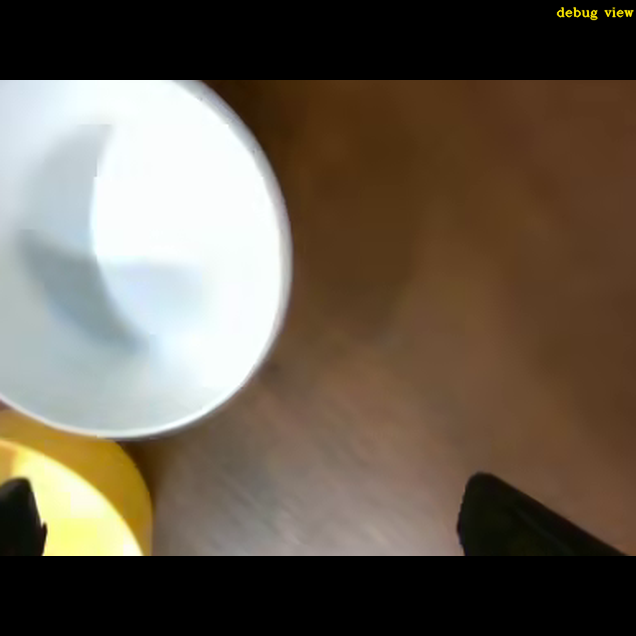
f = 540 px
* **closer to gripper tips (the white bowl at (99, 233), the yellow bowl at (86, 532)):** The white bowl
